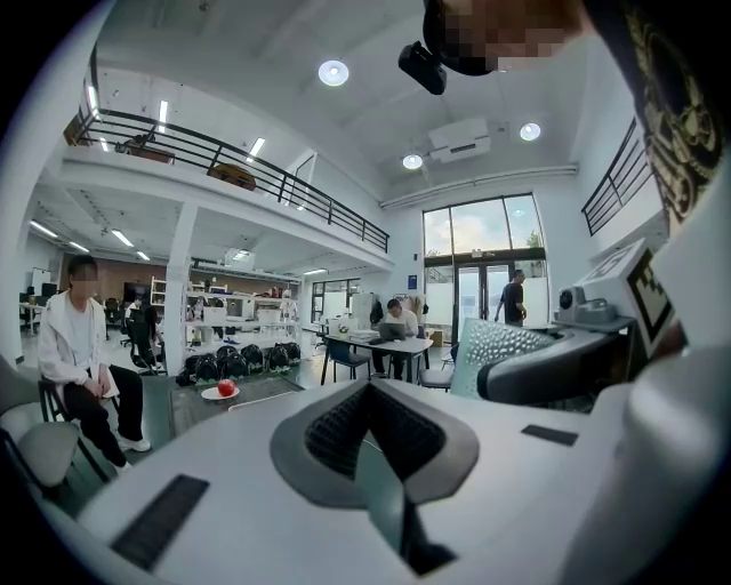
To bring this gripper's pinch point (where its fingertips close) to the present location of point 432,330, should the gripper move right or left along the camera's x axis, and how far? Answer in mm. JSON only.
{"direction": "right", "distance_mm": 1925}

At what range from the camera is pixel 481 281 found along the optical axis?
4339 mm

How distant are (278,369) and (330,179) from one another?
4552mm

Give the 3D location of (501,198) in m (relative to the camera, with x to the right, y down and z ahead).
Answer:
(3.934, -2.773, 3.831)

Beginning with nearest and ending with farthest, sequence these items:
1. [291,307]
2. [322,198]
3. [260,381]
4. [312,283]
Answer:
[260,381] → [291,307] → [322,198] → [312,283]

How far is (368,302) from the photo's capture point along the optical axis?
5661mm

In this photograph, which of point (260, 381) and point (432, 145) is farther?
point (432, 145)

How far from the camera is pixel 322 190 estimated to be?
3897mm

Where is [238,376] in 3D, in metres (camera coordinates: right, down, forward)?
(-1.547, 1.003, 1.687)

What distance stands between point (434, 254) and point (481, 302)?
2.035 meters

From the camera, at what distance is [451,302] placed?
4778mm

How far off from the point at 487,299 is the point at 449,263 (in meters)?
1.534

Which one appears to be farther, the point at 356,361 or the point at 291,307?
the point at 291,307

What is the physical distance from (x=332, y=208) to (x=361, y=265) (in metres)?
2.273

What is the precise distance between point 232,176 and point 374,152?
3.869 meters

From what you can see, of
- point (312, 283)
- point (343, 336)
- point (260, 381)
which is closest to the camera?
point (260, 381)

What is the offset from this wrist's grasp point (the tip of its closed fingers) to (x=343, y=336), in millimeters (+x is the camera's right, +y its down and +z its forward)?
(-252, 407, 1705)

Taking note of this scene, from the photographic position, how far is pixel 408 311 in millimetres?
2360

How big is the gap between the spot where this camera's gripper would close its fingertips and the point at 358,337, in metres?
1.677

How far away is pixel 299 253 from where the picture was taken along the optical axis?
4.666 meters

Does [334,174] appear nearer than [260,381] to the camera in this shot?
No

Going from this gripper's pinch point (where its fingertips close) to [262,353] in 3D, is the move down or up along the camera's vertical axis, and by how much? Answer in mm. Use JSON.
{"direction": "down", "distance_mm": 871}

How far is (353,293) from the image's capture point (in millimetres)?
6628

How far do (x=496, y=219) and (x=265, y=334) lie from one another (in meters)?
8.149

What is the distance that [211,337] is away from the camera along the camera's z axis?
221.1cm

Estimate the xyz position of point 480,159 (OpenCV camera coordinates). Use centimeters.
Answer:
(321.9, -379.5, 357.5)

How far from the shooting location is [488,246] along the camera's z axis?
4.213 metres
